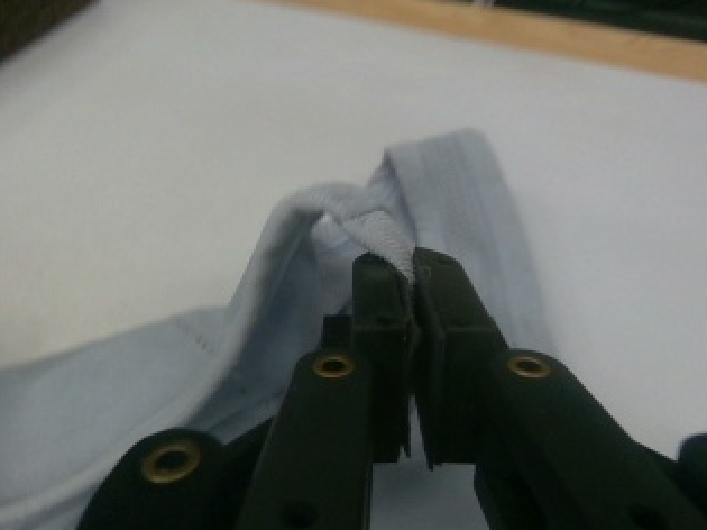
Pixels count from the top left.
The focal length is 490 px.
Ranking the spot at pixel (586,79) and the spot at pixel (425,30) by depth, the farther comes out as the spot at pixel (425,30).
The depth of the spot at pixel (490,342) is 8 centimeters.
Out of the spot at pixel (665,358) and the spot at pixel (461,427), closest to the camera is the spot at pixel (461,427).
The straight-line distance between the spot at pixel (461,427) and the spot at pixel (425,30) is 42 centimeters.
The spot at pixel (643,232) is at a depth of 26 centimeters.
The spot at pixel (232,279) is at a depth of 25 centimeters.
